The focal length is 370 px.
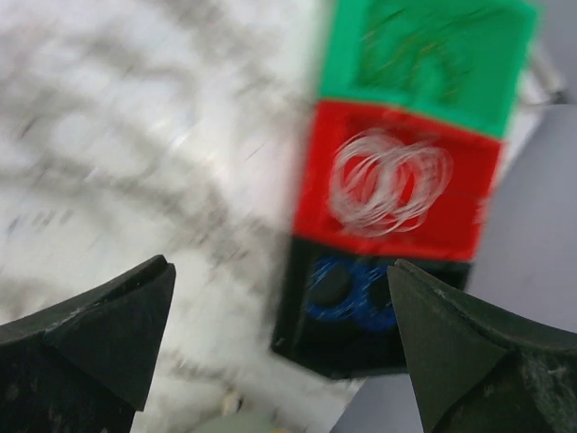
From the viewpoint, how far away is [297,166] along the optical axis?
35.8 cm

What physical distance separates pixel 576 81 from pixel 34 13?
59.1cm

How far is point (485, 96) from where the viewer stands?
14.13 inches

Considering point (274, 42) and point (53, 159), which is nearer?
point (53, 159)

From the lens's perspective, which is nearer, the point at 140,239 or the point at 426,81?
the point at 140,239

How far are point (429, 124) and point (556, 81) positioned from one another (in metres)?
0.311

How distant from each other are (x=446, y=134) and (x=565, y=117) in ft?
1.009

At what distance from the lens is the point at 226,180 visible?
334 millimetres

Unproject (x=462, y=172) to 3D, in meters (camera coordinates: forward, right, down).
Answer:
(0.373, 0.177, -0.045)

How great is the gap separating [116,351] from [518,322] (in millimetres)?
103

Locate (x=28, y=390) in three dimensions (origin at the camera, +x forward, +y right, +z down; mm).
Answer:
(69, -49, 33)

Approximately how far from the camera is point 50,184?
0.283 metres

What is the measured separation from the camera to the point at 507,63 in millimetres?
340

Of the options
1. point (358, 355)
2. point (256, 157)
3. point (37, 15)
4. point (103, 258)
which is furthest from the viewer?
point (358, 355)

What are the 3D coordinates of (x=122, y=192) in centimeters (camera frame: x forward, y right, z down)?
(30.3, -13.6, -1.9)

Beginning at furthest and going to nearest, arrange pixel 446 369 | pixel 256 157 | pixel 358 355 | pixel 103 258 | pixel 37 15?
pixel 358 355 > pixel 256 157 > pixel 103 258 > pixel 37 15 > pixel 446 369

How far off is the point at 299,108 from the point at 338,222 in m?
0.117

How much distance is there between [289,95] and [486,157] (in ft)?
0.644

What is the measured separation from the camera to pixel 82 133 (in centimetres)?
28.4

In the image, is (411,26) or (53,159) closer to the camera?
(53,159)

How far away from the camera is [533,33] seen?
33.2cm

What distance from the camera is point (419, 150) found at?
0.385 m

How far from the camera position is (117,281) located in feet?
0.389
